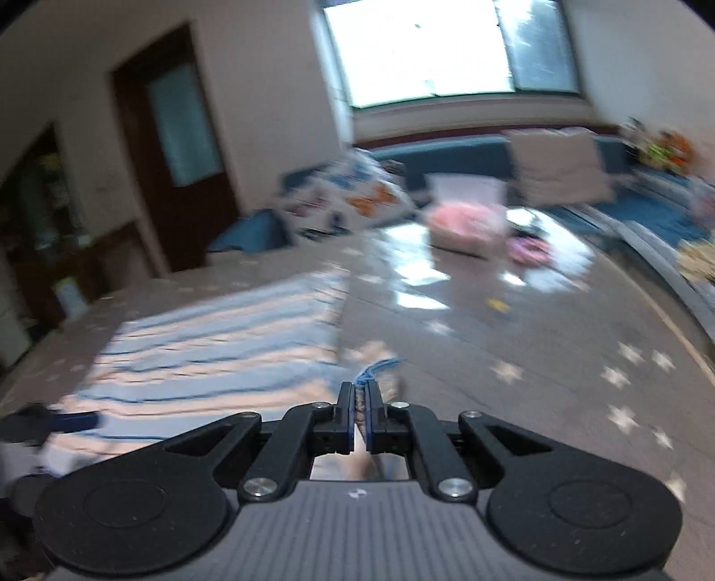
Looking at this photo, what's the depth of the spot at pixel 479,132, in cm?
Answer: 193.9
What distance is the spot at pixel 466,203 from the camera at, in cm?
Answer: 47.3
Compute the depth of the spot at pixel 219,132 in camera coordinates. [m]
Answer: 1.870
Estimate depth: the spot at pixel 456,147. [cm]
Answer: 167.1
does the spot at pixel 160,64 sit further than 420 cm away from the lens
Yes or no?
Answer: No
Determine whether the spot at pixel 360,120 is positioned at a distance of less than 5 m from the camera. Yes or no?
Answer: Yes
